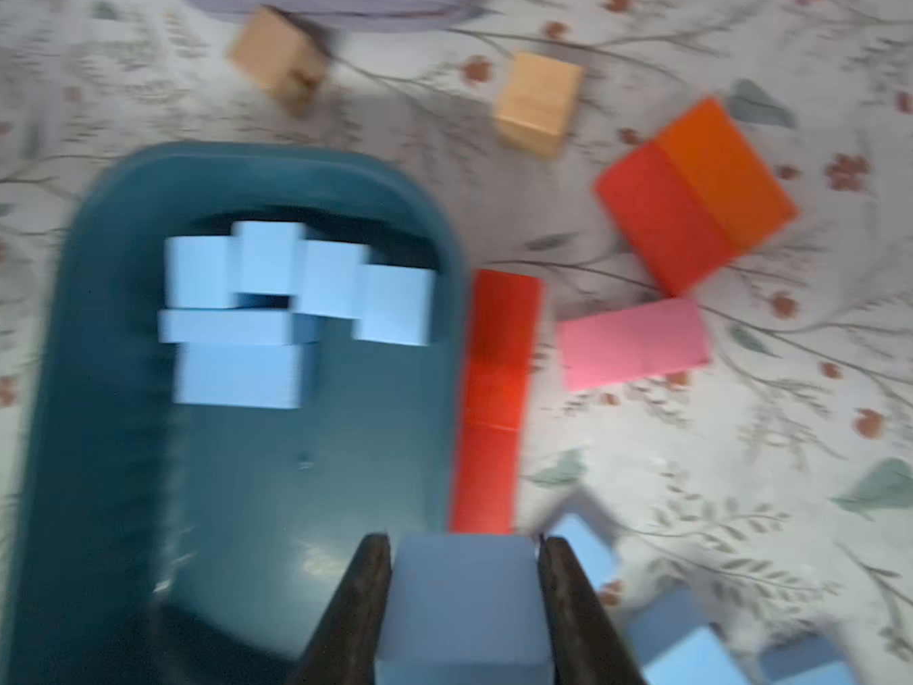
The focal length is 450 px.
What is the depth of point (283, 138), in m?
0.244
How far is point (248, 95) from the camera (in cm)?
24.9
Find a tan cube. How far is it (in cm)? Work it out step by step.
Position in the image: (540, 94)
Edge pixels: (503, 91), (571, 115)
Size in pixels = sqrt((571 - 503)^2 + (115 - 91)^2) = 72 px
Physical size: about 3.1 cm
Distance = focal length * physical size / size in pixels = 450 * 3.1 / 72 = 19.4 cm
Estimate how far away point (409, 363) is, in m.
0.221
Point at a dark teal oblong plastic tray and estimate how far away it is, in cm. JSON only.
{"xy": [198, 516], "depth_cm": 23.0}
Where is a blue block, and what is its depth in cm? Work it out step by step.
Position in the image: (464, 651)
Edge pixels: (381, 627), (547, 627)
Size in pixels = 547 - 381 = 166 px
Physical size: about 2.6 cm
Distance = focal length * physical size / size in pixels = 450 * 2.6 / 166 = 7.0 cm
